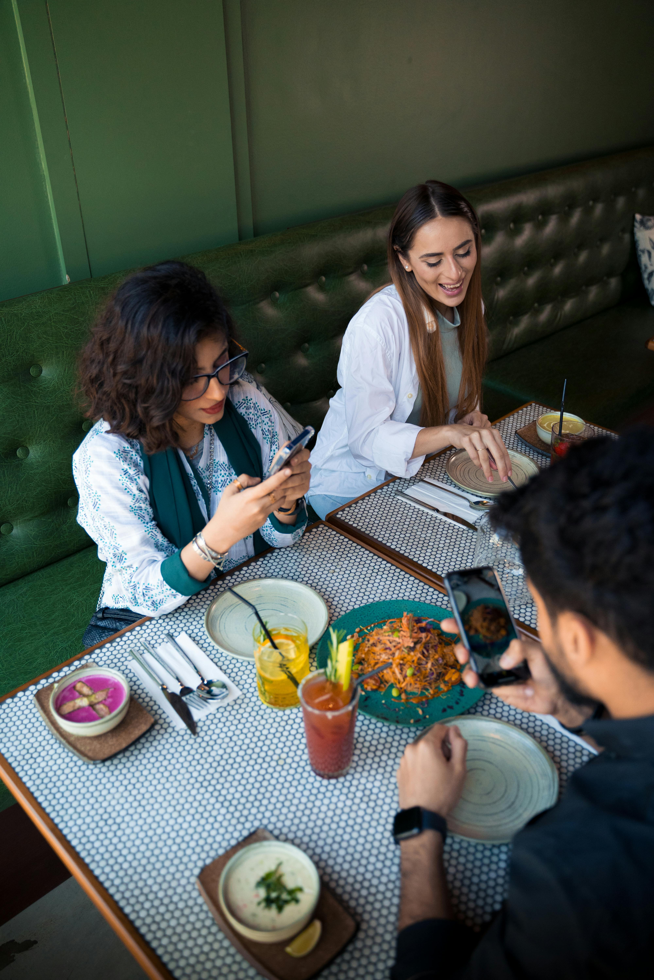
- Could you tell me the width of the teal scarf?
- About 0.28 m.
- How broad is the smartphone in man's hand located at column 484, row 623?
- About 0.08 m.
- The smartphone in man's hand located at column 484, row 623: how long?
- About 0.18 m.
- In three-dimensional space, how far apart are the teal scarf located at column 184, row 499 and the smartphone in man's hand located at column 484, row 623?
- About 0.70 m.
